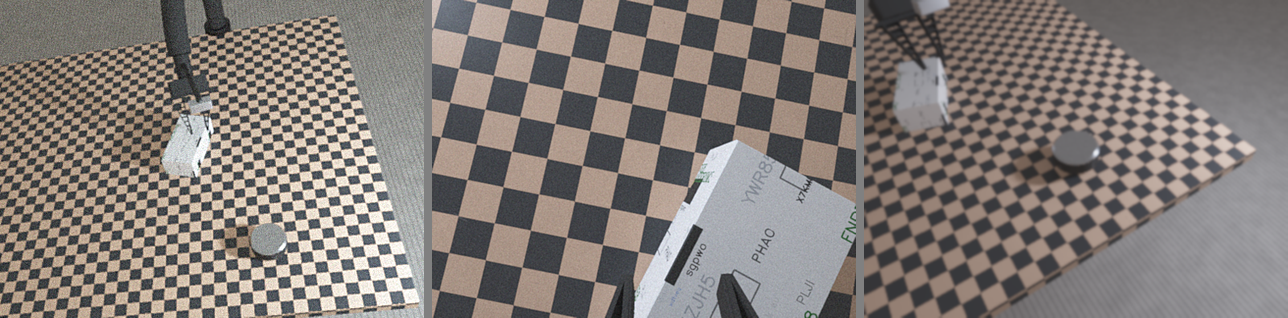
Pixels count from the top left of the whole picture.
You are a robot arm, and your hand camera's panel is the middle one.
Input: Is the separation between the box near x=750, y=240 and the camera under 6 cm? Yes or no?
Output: no
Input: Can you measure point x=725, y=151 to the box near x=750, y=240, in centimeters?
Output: 5.5 cm
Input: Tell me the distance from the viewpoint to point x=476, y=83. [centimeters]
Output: 21.4 cm
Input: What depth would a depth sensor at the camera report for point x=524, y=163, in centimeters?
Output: 21.0 cm
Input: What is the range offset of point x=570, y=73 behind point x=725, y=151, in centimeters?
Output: 4.9 cm
